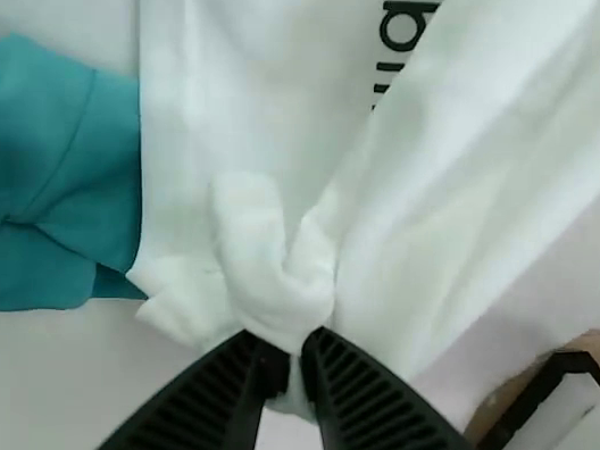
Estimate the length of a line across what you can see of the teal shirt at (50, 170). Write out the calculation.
True size ≈ 7.7 cm
Edge pixels: (50, 51), (50, 308)
Size in pixels = 308 − 51 = 257 px
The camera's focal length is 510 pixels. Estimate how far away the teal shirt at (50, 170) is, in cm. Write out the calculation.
Distance from the camera = focal length × true size / size in pixels = 510 × 7.7 / 257 = 15.3 cm
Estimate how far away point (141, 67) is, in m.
0.15
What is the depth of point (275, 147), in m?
0.16
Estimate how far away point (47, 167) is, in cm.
14.2
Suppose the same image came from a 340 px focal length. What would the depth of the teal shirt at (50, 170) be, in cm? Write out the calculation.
Distance from the camera = focal length × true size / size in pixels = 340 × 7.7 / 257 = 10.2 cm
